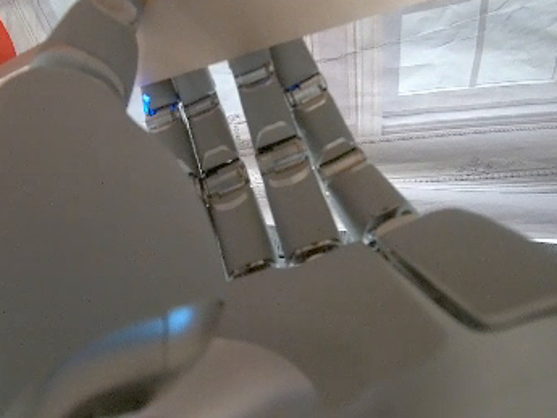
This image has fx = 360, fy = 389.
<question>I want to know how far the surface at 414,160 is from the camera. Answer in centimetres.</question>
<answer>That's 65.7 centimetres.</answer>
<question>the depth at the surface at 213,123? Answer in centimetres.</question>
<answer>The surface at 213,123 sits about 12.9 centimetres away.</answer>
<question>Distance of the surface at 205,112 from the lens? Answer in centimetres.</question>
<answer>About 12.9 centimetres from the camera.</answer>
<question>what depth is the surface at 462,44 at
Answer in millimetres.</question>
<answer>Estimated at 535 millimetres.</answer>
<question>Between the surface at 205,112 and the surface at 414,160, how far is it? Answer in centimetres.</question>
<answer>Best guess: 57.9 centimetres.</answer>
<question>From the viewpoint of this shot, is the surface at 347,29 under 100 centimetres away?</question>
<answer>yes</answer>
